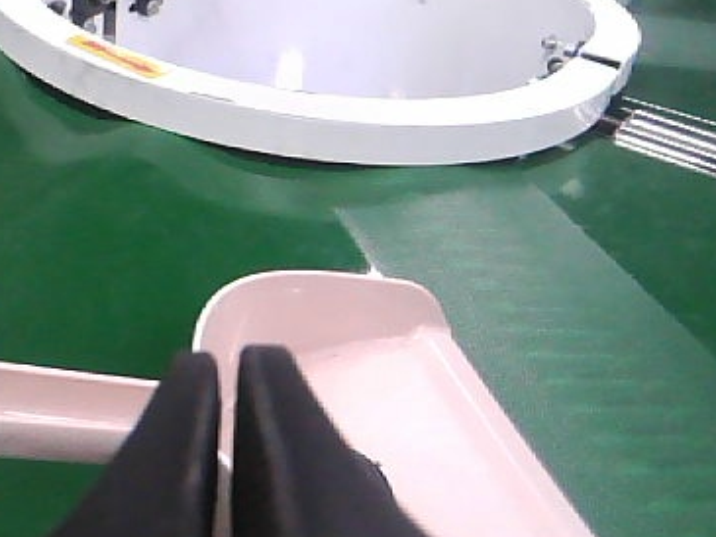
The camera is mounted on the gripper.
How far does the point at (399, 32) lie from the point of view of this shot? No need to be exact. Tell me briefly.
1161mm from the camera.
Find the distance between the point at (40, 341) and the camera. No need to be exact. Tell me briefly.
Approximately 444mm.
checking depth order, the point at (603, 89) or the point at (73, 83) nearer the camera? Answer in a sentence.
That would be the point at (73, 83).
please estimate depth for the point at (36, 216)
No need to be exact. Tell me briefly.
Estimated at 532mm.
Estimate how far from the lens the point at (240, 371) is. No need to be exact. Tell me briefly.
109mm, roughly.
